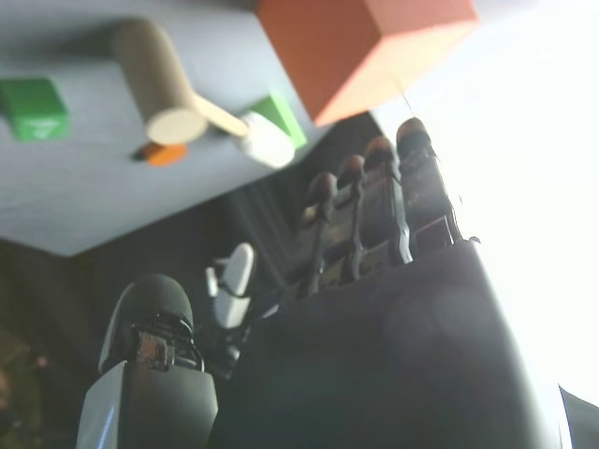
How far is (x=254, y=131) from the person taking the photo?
0.324 meters

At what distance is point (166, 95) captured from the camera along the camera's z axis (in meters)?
0.193

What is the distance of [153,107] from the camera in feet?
0.627

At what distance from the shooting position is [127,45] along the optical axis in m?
0.198

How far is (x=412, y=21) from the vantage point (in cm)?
17.9

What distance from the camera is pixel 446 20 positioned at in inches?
7.69

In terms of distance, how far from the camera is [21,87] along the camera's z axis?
196 mm

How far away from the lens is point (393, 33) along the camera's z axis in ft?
0.559

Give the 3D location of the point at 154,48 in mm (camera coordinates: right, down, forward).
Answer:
(-109, -125, 200)

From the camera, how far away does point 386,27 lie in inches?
6.63
